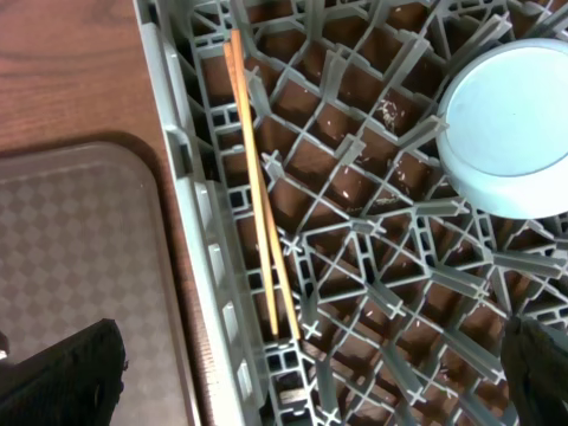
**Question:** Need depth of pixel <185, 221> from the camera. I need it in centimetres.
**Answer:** Approx. 23.0 cm

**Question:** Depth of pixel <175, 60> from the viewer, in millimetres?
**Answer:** Approx. 263 mm

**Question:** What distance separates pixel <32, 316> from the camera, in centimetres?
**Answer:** Approx. 33.0 cm

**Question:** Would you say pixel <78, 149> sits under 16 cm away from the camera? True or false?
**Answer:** False

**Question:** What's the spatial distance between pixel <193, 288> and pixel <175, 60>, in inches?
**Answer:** Approx. 7.0 in

